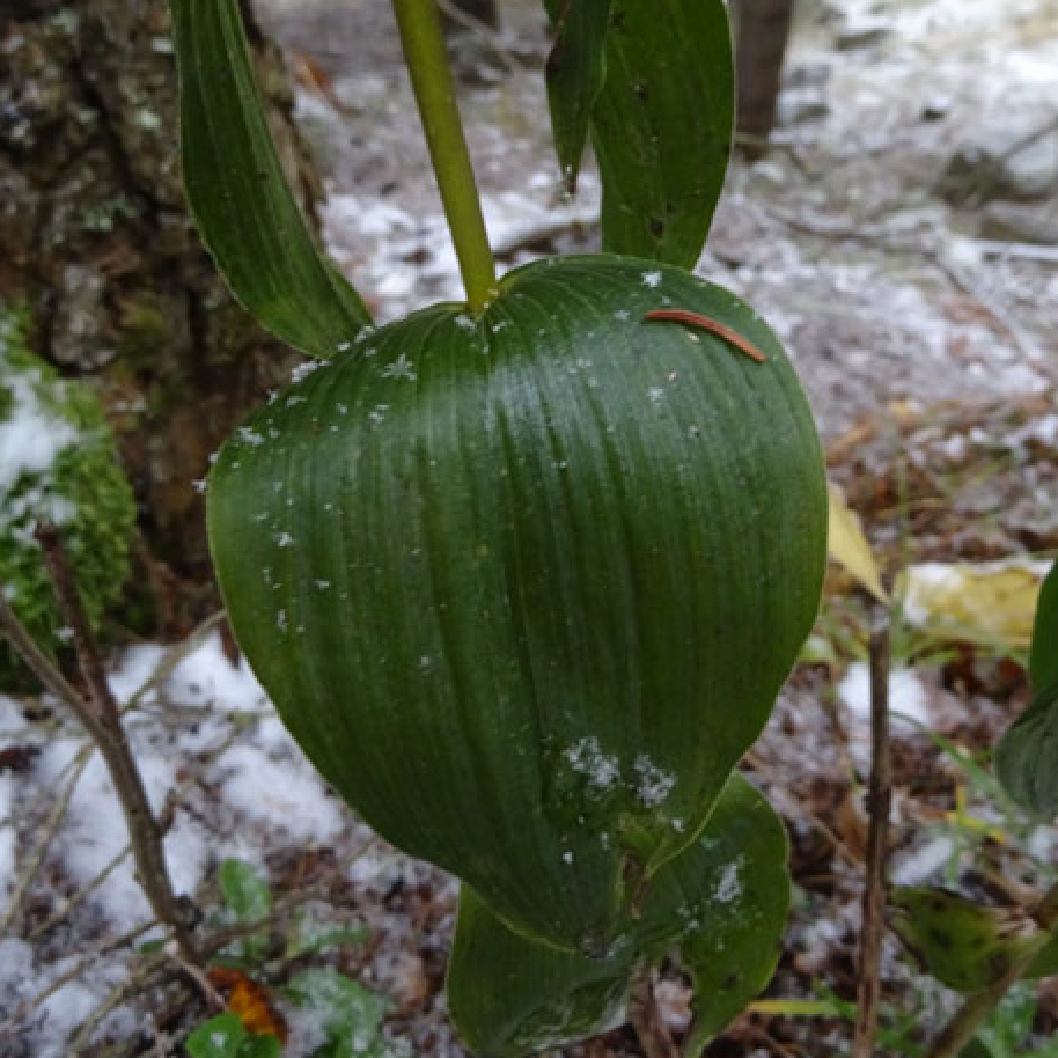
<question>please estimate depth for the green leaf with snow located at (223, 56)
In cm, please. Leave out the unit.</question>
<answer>19.2</answer>
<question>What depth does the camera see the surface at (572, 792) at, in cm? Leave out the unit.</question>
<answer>17.9</answer>
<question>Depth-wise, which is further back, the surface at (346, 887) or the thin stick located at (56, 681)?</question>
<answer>surface at (346, 887)</answer>
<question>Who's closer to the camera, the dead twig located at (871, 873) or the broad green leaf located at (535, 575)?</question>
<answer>broad green leaf</answer>
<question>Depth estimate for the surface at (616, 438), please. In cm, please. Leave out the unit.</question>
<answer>17.7</answer>
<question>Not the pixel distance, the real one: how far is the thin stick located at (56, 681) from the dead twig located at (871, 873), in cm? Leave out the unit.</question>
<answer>15.8</answer>
